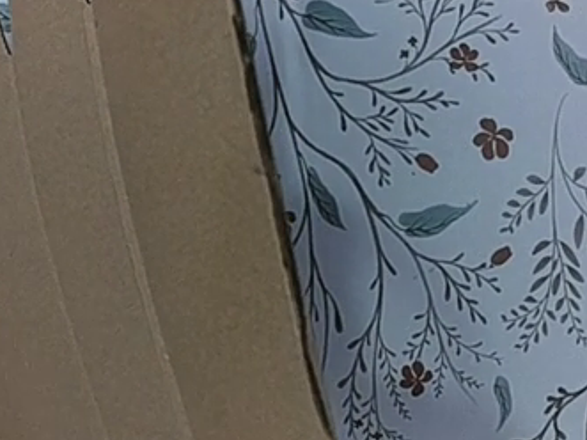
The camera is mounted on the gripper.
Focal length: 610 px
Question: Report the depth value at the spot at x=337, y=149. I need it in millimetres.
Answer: The distance from the camera to the spot at x=337, y=149 is 250 millimeters.

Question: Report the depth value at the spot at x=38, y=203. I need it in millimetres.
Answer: The distance from the camera to the spot at x=38, y=203 is 212 millimeters.

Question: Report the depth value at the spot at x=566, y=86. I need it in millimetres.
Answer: The distance from the camera to the spot at x=566, y=86 is 230 millimeters.

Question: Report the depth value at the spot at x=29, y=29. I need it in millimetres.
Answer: The distance from the camera to the spot at x=29, y=29 is 202 millimeters.

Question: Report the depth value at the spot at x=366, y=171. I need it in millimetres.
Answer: The distance from the camera to the spot at x=366, y=171 is 248 millimeters.

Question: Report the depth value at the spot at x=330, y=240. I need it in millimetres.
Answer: The distance from the camera to the spot at x=330, y=240 is 252 millimeters.

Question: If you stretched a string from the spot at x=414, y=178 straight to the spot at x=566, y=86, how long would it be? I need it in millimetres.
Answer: The direct distance between the spot at x=414, y=178 and the spot at x=566, y=86 works out to 76 millimeters.

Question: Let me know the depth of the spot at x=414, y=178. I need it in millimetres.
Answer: Along the camera's viewing axis, the spot at x=414, y=178 is 244 millimeters out.

